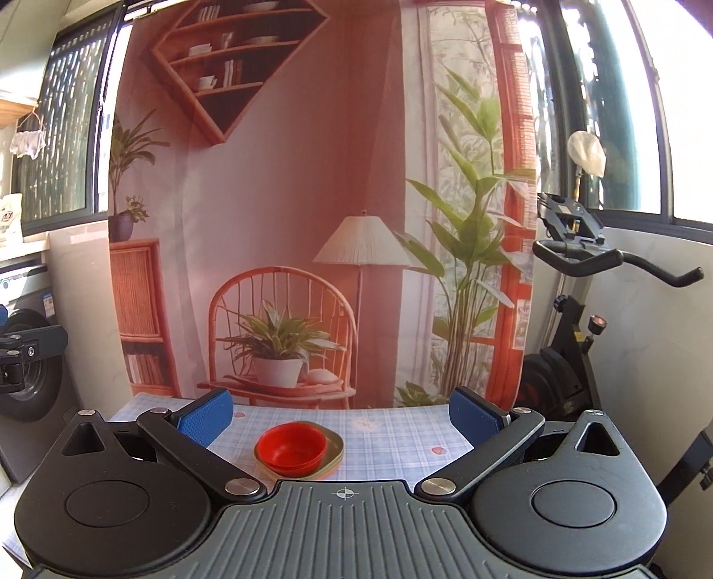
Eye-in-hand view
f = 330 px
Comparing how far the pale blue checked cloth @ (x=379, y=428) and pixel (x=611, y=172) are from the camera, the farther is pixel (x=611, y=172).
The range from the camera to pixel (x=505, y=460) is 63 millimetres.
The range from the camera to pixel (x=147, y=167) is 765 millimetres.
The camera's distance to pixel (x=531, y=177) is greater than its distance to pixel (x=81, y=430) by 707 millimetres.
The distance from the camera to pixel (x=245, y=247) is 828 millimetres.
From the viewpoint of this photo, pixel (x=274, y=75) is 701 millimetres away.
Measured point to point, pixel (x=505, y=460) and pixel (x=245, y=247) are 838 millimetres apart.
